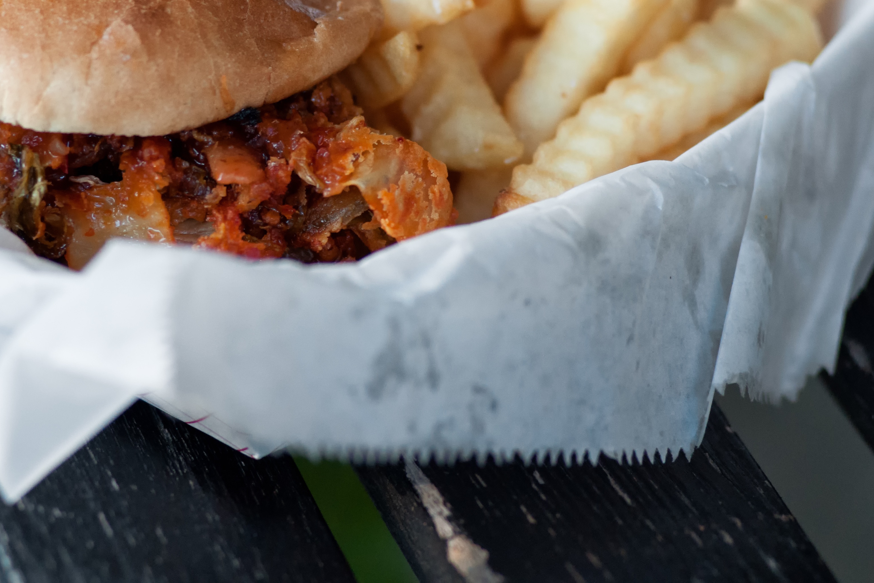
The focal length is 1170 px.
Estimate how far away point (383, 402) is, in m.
0.18
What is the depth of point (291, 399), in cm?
17.3
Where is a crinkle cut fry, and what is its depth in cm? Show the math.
Position in the image: (671, 95)
Edges: (493, 207), (804, 9)
Apparent size = √((804 - 493)² + (207 - 9)²) = 369 px
Physical size ≈ 8.0 cm
Depth = focal length · physical size / apparent size = 1170 · 8.0 / 369 = 25.4 cm
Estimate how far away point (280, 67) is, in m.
0.22
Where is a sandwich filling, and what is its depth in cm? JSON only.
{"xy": [197, 180], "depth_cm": 22.5}
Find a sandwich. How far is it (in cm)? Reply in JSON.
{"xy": [150, 91], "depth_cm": 20.3}
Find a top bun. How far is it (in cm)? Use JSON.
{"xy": [117, 25], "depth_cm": 20.5}
